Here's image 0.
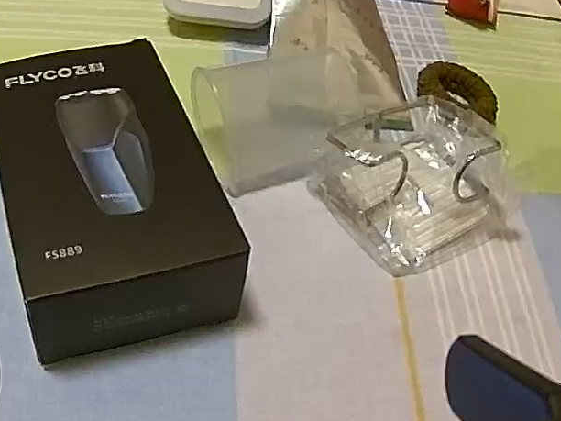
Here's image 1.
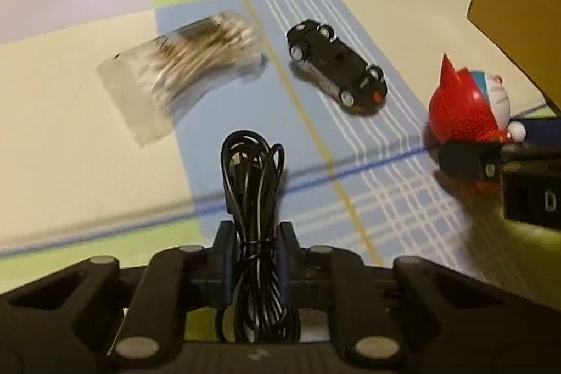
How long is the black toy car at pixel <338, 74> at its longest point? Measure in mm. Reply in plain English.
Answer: End to end, the black toy car at pixel <338, 74> spans about 70 mm.
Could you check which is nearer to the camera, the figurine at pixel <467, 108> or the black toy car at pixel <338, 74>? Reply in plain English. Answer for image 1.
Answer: Looking at the figurine at pixel <467, 108> and the black toy car at pixel <338, 74>, the camera sits closer to the figurine.
